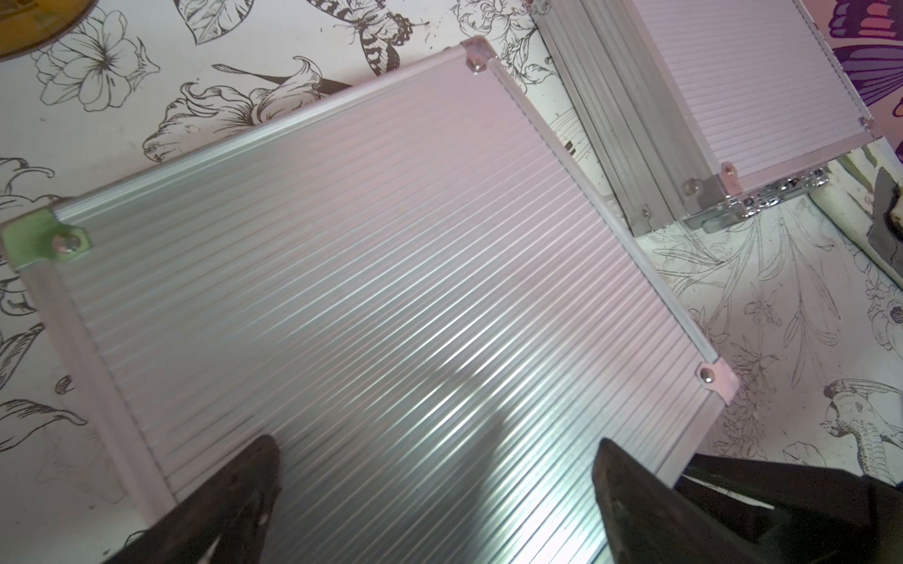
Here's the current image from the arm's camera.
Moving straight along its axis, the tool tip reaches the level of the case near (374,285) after 4.3 centimeters.
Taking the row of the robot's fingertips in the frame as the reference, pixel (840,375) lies above it.
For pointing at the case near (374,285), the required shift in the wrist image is up.
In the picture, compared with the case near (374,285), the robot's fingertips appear lower.
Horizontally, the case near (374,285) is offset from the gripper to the left.
